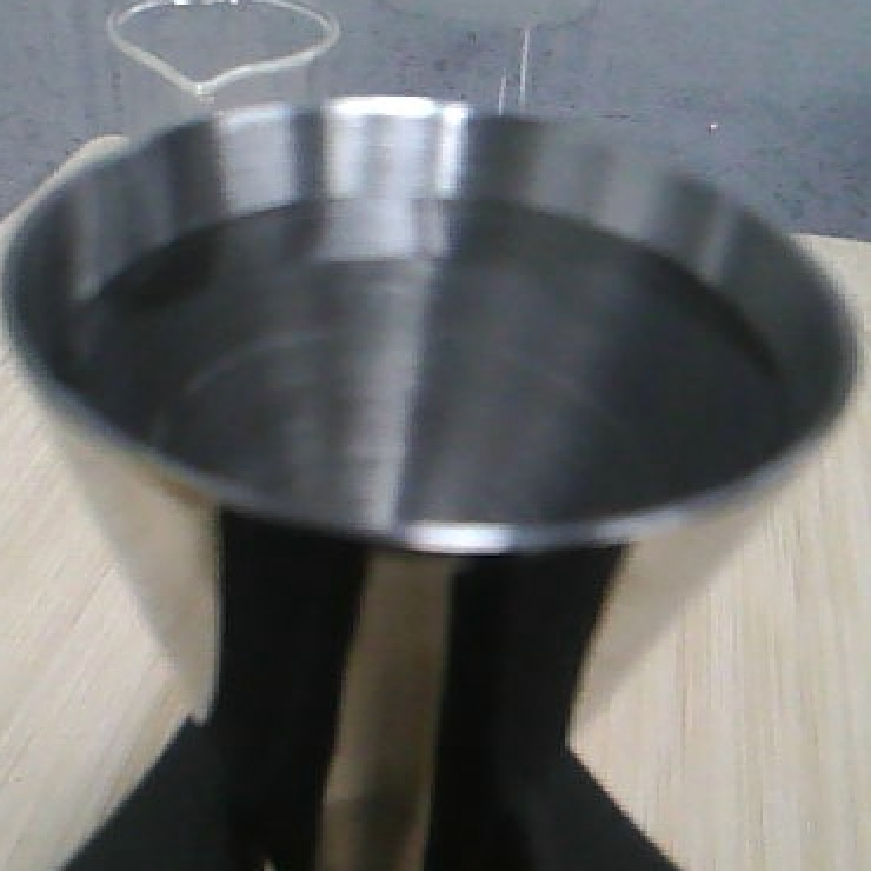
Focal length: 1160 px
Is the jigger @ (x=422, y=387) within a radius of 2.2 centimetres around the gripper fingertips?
No
